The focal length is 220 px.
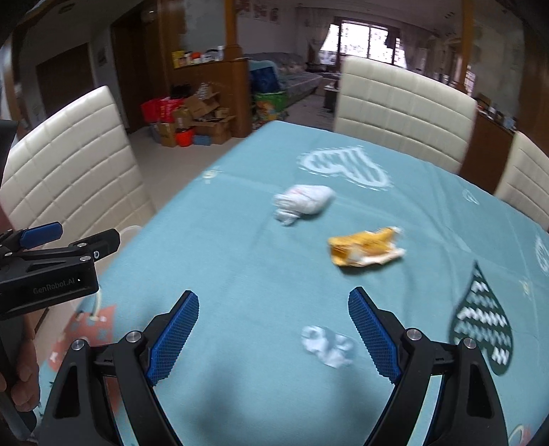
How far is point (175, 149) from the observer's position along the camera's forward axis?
2.14 metres

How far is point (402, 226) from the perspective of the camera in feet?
0.88

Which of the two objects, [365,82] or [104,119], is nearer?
[104,119]

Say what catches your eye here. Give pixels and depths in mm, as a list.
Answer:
- teal tablecloth (237, 260): 233 mm

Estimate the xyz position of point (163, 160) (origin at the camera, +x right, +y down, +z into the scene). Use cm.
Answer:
(-112.5, -64.7, 197.6)

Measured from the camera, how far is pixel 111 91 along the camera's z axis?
2337mm

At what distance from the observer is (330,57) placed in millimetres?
4374

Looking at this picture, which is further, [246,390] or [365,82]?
[365,82]

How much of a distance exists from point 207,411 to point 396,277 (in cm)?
23.0

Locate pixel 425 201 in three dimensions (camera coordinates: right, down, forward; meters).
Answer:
(0.256, -0.040, 0.309)

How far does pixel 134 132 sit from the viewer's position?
2821 millimetres

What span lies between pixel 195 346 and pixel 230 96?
2.28 m

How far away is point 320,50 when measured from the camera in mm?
4317

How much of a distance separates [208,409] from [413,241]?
11.70 inches

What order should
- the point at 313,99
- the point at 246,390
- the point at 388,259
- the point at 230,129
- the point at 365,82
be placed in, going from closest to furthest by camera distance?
1. the point at 246,390
2. the point at 388,259
3. the point at 365,82
4. the point at 230,129
5. the point at 313,99

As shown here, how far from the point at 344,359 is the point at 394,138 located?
0.57m

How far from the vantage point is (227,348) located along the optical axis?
6.53 inches

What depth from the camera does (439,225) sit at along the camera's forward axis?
269 mm
